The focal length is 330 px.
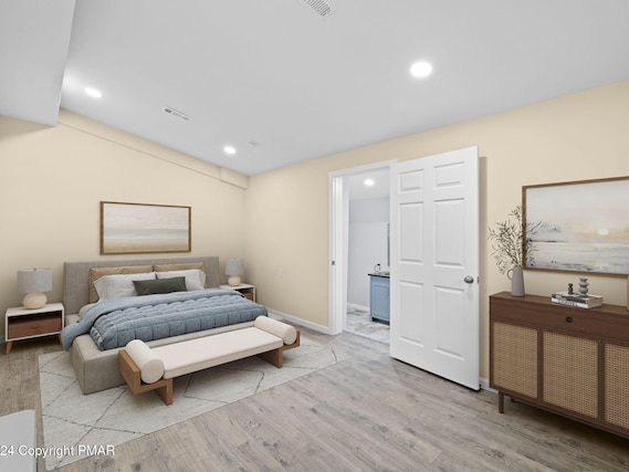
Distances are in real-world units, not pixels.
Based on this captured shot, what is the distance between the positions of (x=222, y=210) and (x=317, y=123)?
9.80 ft

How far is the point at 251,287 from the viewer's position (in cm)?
568

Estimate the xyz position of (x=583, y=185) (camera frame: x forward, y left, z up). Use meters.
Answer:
(2.37, -2.01, 0.38)

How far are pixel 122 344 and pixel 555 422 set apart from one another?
3.64 m

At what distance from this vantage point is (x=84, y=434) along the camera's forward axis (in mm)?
2287

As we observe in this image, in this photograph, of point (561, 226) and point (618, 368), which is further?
point (561, 226)

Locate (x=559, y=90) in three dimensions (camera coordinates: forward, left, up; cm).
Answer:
(241, -186, 110)

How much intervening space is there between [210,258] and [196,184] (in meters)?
1.29

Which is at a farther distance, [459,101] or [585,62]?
[459,101]

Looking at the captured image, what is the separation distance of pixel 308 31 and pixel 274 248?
3.67 metres

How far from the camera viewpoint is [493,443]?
212 cm

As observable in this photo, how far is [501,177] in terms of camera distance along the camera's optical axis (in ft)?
9.22

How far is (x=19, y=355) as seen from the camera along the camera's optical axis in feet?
12.3

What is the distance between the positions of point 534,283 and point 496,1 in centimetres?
206

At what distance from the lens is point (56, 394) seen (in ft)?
9.35

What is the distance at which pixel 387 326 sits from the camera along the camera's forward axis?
4.84m

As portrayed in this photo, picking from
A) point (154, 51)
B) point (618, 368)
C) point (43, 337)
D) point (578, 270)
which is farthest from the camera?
point (43, 337)

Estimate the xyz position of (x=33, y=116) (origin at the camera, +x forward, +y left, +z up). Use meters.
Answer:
(4.13, 3.41, 1.45)

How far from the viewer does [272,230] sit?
5.58 meters

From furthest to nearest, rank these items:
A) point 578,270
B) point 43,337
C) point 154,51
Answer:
1. point 43,337
2. point 154,51
3. point 578,270

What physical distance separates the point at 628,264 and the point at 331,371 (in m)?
2.57

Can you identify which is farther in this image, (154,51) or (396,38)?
(154,51)

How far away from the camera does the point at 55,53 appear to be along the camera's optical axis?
2711 mm
